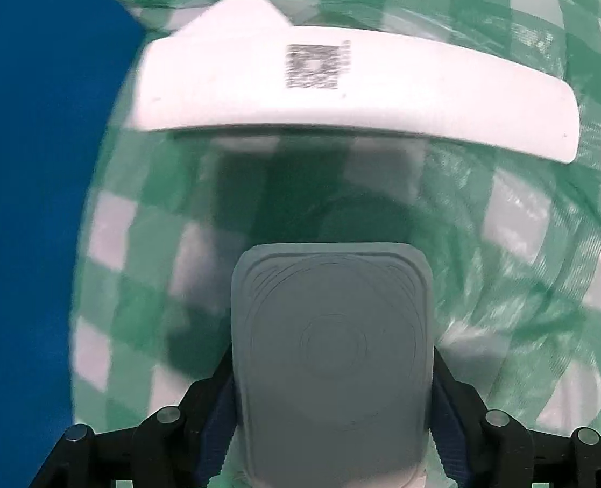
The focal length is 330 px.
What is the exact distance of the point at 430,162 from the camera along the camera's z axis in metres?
0.11

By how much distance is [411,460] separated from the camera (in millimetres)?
84

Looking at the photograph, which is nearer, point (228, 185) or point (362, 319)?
point (362, 319)

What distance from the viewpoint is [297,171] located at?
0.12m

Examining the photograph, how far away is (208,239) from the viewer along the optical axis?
0.411 ft

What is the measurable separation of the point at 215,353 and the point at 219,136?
0.09 meters

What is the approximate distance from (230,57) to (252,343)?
0.10 metres

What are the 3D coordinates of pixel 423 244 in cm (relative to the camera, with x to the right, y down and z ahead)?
(4.3, 0.0, 11.3)

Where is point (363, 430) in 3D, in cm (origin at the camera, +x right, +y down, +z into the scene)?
(1.8, 5.5, 8.7)

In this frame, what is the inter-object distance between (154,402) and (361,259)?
0.366 feet

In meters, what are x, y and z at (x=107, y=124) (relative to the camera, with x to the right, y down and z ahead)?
(-0.097, -0.061, 0.139)

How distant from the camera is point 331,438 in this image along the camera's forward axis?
88 millimetres

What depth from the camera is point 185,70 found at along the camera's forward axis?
0.11 m

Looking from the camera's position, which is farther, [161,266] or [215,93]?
[161,266]

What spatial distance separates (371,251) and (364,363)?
32 millimetres

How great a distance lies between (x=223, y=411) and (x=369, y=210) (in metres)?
0.08

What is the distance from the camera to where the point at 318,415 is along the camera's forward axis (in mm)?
89

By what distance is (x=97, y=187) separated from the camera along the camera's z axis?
0.449ft

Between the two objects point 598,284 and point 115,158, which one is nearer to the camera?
point 598,284

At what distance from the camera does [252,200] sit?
4.82 inches

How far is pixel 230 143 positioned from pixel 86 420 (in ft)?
0.52
